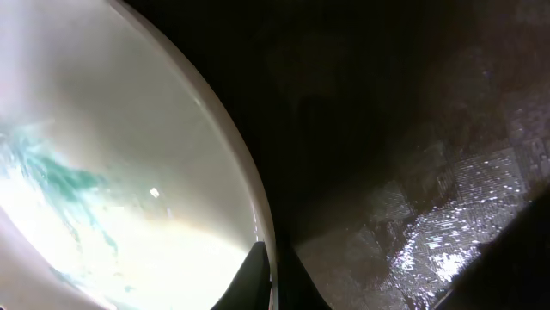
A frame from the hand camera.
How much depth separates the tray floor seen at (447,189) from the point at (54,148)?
roughly 4.0 cm
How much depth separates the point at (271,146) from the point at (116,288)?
roughly 5.8 cm
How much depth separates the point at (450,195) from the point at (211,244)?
roughly 3.2 cm
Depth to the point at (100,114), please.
roughly 10.0 cm
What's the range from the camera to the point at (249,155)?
roughly 8.9 cm
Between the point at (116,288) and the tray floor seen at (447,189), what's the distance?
roughly 15.9 cm
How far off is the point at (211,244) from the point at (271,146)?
roughly 4.8 cm
